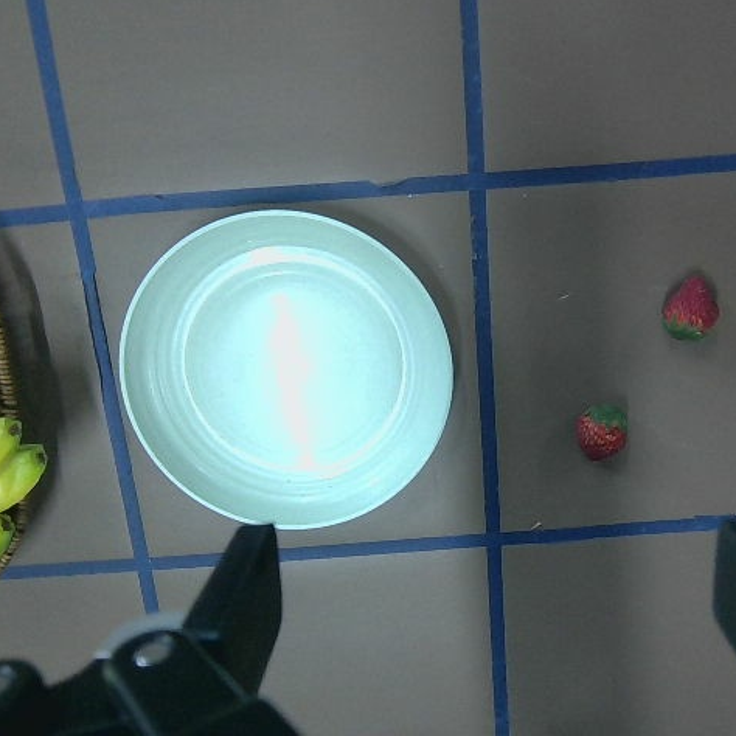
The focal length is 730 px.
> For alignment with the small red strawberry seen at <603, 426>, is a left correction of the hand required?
No.
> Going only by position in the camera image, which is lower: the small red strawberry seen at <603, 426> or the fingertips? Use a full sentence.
The fingertips are lower in the camera image.
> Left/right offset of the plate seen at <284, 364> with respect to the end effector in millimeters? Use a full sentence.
The off-center distance of the plate seen at <284, 364> from the gripper centerline is 117 mm left.
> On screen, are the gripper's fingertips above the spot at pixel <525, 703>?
Yes.
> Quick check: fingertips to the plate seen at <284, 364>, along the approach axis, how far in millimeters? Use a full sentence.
The forward distance from the fingertips along the approach axis to the plate seen at <284, 364> is 290 mm.
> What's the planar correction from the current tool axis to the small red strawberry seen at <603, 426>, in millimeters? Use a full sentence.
To center the small red strawberry seen at <603, 426> on the tool axis, the gripper moves 80 mm right and 60 mm down.
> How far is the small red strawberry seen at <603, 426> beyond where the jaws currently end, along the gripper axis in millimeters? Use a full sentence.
Only counting the approach direction, the small red strawberry seen at <603, 426> is forward of the fingertip plane by 284 mm.
